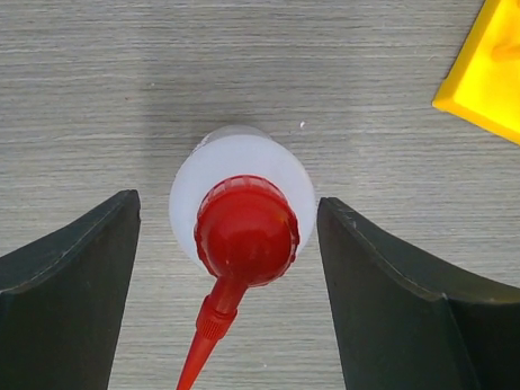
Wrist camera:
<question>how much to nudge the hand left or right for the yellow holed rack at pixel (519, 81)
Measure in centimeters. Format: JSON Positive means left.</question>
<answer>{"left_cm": -16.7}</answer>
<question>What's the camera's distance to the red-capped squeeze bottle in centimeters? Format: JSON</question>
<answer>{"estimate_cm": 13.1}</answer>
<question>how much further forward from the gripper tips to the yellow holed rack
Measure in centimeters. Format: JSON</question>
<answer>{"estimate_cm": 11.4}</answer>
